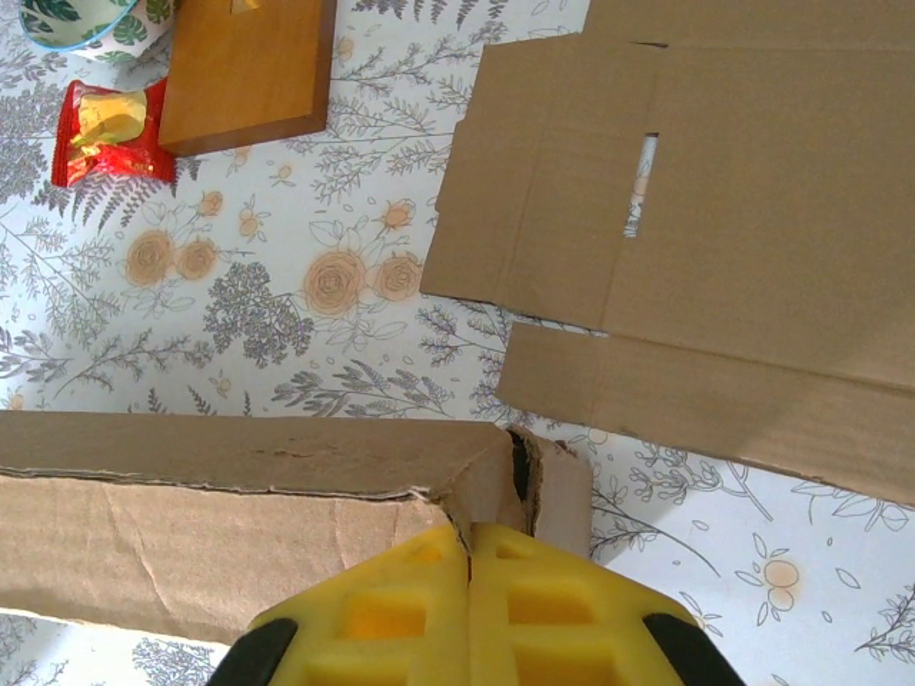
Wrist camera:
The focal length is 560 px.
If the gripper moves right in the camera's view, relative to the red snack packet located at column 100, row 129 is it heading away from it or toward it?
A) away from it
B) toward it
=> A
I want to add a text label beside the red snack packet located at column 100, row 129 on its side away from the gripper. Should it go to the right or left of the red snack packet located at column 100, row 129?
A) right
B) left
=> B
